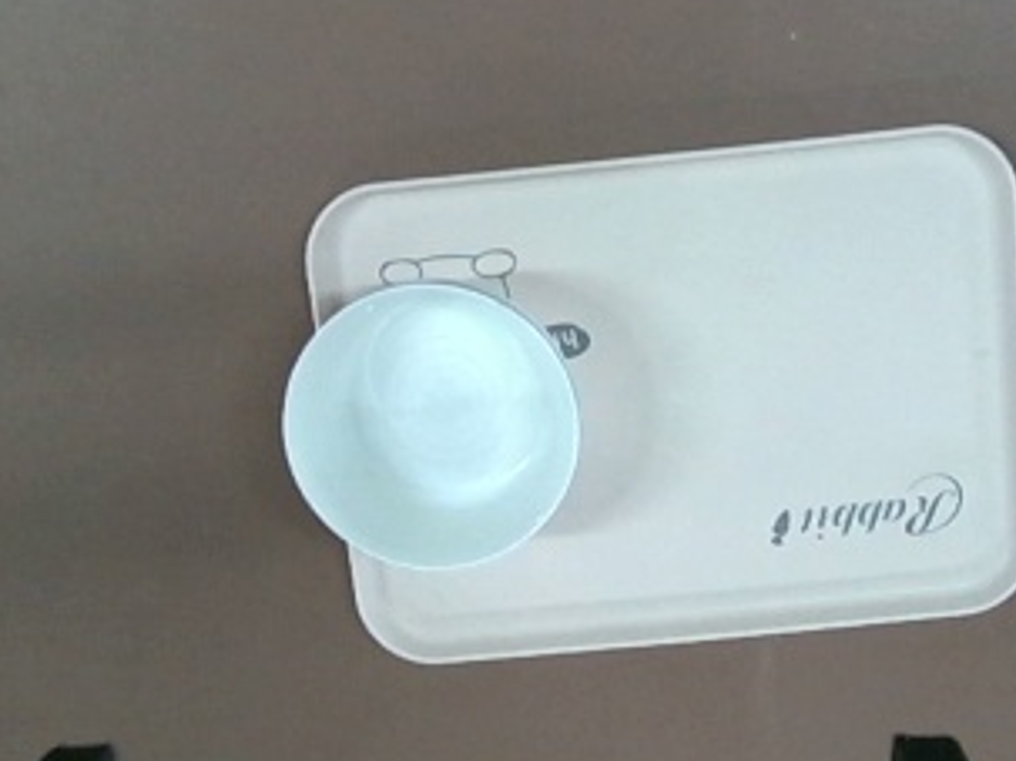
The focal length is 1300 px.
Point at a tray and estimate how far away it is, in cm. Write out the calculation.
Position in the image: (789, 323)
Edge pixels: (655, 158), (703, 638)
Size in the image = sqrt((703 - 655)^2 + (638 - 158)^2) = 482 px
Actual size ≈ 22.0 cm
Depth = focal length * actual size / size in the image = 1300 * 22.0 / 482 = 59.3 cm
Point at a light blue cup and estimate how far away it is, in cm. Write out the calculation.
Position in the image: (430, 400)
Edge pixels: (283, 425), (578, 425)
Size in the image = 578 - 283 = 295 px
Actual size ≈ 12.0 cm
Depth = focal length * actual size / size in the image = 1300 * 12.0 / 295 = 52.9 cm
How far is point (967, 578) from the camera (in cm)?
58.7
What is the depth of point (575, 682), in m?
0.600
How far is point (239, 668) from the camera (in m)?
0.602
